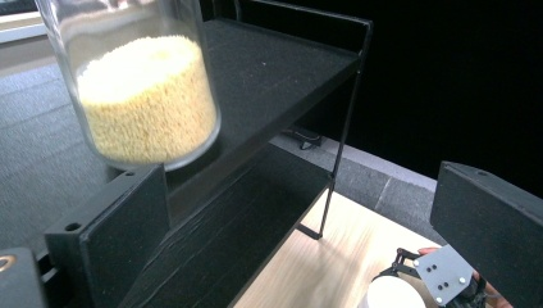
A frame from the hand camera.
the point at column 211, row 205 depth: 30.8 cm
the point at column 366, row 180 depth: 127.2 cm
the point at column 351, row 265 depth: 43.0 cm
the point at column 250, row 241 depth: 27.4 cm
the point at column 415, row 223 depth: 109.2 cm
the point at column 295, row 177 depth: 35.0 cm
